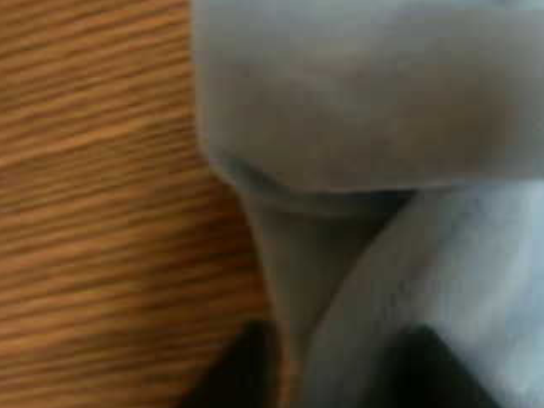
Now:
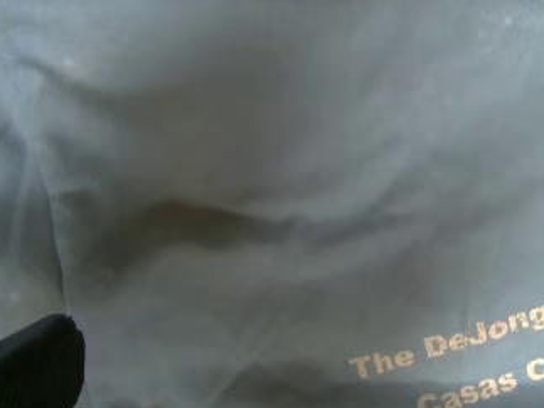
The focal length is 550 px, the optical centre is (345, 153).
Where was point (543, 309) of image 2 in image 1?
out of view
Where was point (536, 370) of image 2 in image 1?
out of view
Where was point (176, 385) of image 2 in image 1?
out of view
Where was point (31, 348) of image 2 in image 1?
on the gripper
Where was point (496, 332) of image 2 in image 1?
out of view
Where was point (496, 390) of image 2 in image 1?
out of view
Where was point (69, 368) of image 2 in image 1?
on the gripper
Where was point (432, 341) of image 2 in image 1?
out of view
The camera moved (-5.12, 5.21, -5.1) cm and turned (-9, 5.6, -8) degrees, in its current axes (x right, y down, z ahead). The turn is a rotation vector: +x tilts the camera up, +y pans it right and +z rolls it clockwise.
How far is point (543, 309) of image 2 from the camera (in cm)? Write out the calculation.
Match in image 1: out of view, so can't triangulate
Depth by eye ≈ 18.9 cm
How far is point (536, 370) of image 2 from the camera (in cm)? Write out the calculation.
Match in image 1: out of view, so can't triangulate
Depth by eye ≈ 19.3 cm
